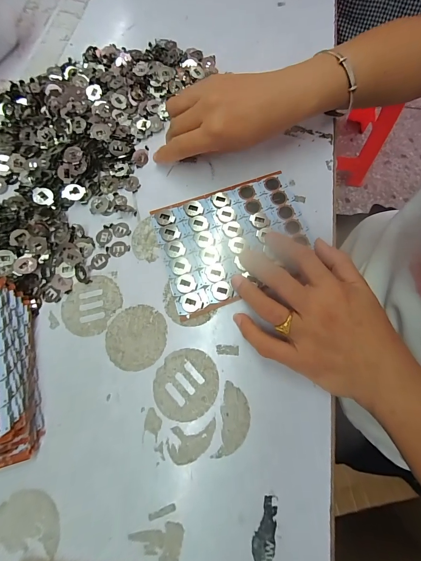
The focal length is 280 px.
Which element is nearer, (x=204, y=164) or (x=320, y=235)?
(x=320, y=235)

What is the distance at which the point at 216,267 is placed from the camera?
27.9cm

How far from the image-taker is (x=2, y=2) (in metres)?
0.373

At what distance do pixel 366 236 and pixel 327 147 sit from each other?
5.78 inches

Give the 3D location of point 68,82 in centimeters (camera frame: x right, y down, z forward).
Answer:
(-17.3, -24.7, 33.0)

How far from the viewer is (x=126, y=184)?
31.1cm

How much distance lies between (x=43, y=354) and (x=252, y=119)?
0.283 m

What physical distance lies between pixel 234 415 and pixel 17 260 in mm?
242

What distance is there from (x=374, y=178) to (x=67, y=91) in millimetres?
1197

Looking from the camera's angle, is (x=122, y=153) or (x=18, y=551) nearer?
(x=18, y=551)

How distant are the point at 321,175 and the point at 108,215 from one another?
0.238 m

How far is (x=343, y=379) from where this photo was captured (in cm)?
23.1

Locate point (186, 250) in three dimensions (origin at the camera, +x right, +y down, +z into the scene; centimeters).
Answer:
(-2.2, -3.5, 28.5)

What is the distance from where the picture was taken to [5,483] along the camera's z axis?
0.268m

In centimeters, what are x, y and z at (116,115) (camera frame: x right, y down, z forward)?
(-11.1, -20.1, 32.2)

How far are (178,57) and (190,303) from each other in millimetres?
316

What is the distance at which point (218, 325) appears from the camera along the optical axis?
274 millimetres

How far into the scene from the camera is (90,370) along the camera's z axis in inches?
10.94

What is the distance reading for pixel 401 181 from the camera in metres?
1.084

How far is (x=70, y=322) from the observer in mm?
289

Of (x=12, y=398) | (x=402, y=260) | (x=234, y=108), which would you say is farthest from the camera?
(x=402, y=260)

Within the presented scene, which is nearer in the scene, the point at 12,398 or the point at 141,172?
the point at 12,398

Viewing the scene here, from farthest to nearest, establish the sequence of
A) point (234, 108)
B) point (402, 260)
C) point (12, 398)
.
1. point (402, 260)
2. point (12, 398)
3. point (234, 108)
